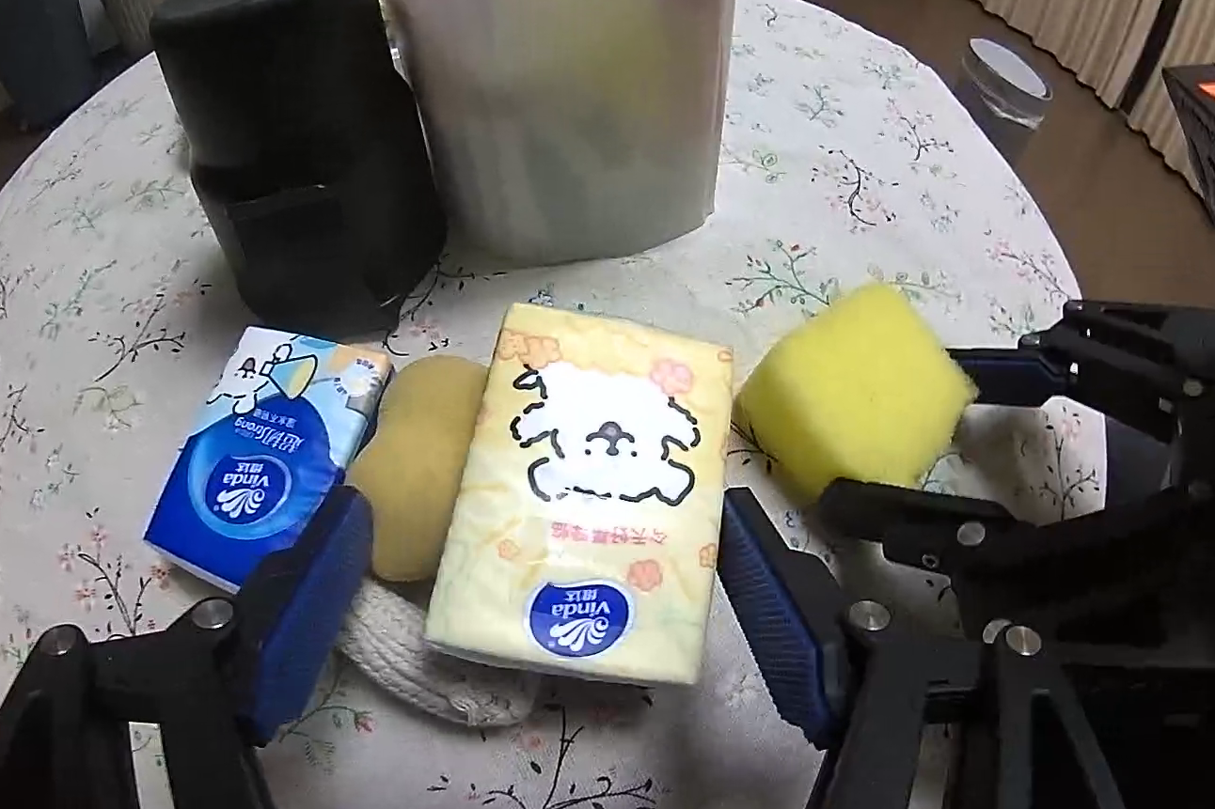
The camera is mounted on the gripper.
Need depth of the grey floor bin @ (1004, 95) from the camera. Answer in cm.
~72.8 cm
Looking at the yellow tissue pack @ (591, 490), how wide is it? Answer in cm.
~5.0 cm
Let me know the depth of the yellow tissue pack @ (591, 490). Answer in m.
~0.106 m
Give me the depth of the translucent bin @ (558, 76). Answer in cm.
~14.9 cm
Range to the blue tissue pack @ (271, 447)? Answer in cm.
~13.7 cm
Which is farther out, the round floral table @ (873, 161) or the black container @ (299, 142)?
the round floral table
